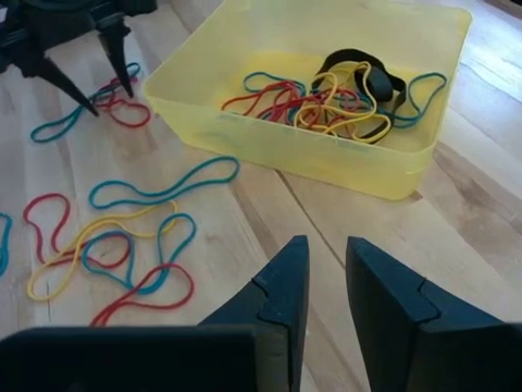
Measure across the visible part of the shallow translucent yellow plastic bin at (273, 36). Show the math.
Real span ~ 25.8 cm
Opposite edges: (187, 40), (444, 109)
Span in pixels = sqrt((444 - 187)**2 + (109 - 40)**2) = 266 px
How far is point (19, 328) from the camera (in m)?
0.265
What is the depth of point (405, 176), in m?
0.255
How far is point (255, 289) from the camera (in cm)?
7.1
